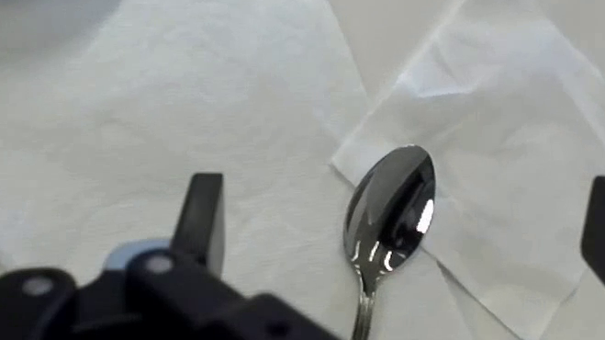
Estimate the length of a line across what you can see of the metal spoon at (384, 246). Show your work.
Physical span ≈ 3.0 cm
Edges: (344, 227), (407, 258)
Apparent span = √((407 − 344)² + (258 − 227)²) = 70 px
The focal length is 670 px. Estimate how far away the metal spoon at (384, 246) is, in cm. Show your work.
Distance = focal length × physical span ÷ apparent span = 670 × 3.0 ÷ 70 = 28.7 cm
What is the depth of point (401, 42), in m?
0.293
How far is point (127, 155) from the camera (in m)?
0.255
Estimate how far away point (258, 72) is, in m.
0.272
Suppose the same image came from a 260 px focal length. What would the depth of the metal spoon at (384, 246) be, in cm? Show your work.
Distance = focal length × physical span ÷ apparent span = 260 × 3.0 ÷ 70 = 11.1 cm
